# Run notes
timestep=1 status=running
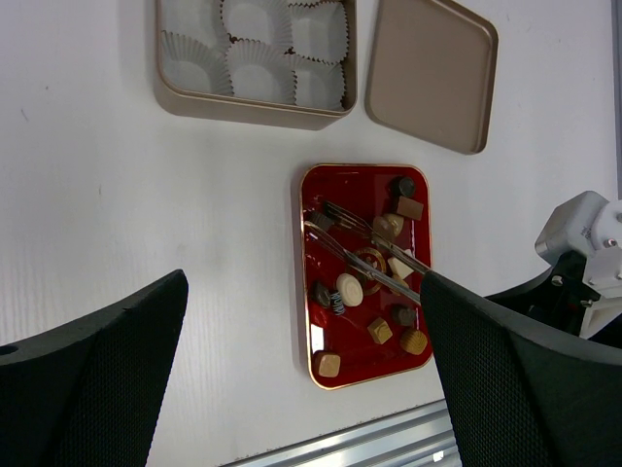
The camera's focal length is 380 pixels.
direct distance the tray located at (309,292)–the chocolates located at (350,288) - 4.5 cm
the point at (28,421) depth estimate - 6.5 cm
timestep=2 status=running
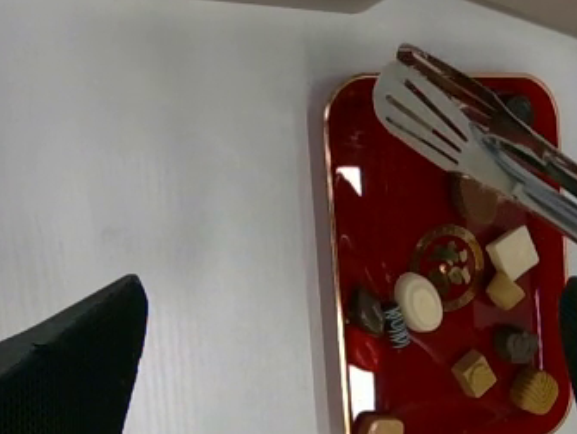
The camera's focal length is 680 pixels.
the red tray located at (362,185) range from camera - 40.1 cm
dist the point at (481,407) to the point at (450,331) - 5.7 cm
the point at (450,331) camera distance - 42.3 cm
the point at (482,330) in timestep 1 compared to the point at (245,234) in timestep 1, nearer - the point at (482,330) in timestep 1
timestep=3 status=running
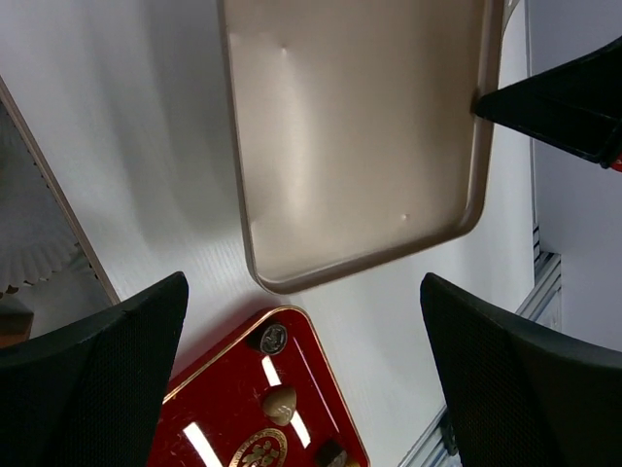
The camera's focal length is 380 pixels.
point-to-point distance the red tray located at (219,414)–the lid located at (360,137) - 21.0 cm
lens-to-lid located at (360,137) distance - 21.7 cm
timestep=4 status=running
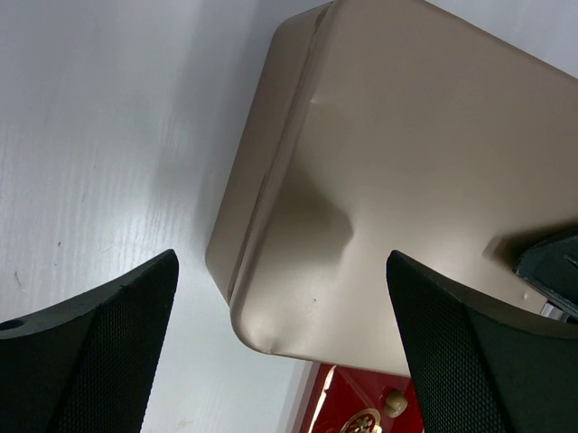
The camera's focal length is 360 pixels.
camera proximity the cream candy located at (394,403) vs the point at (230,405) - the point at (230,405)
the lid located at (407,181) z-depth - 16.9 cm
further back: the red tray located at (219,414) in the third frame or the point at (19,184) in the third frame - the red tray located at (219,414) in the third frame
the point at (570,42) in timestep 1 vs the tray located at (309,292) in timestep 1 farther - the point at (570,42) in timestep 1
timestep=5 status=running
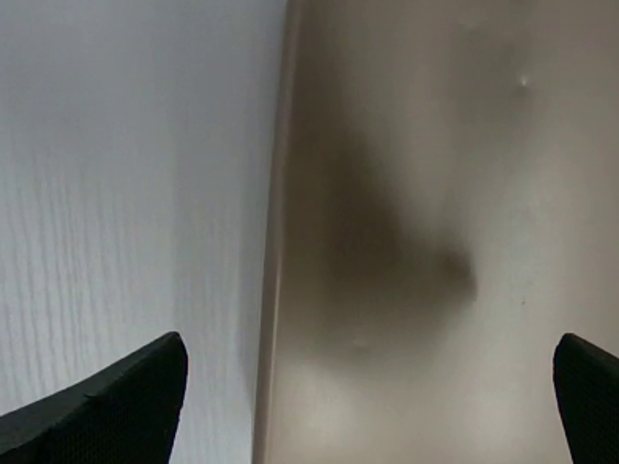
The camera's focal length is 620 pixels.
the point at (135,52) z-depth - 21.6 cm
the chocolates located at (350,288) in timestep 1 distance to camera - 41.6 cm
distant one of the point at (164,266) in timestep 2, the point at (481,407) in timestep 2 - the point at (481,407) in timestep 2
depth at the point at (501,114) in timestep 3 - 25.0 cm
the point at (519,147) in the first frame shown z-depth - 54.8 cm
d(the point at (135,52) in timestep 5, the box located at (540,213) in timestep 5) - 14.1 cm
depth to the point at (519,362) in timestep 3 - 8.0 cm
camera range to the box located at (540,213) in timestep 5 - 16.6 cm
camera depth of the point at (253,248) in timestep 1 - 38.6 cm
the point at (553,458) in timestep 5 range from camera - 18.4 cm
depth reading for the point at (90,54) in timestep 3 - 18.6 cm
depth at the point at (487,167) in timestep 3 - 27.4 cm
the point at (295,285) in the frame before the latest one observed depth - 17.1 cm
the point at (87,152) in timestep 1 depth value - 32.6 cm
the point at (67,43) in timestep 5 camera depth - 21.4 cm
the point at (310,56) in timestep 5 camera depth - 15.6 cm
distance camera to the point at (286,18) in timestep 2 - 38.7 cm
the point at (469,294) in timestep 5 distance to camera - 17.0 cm
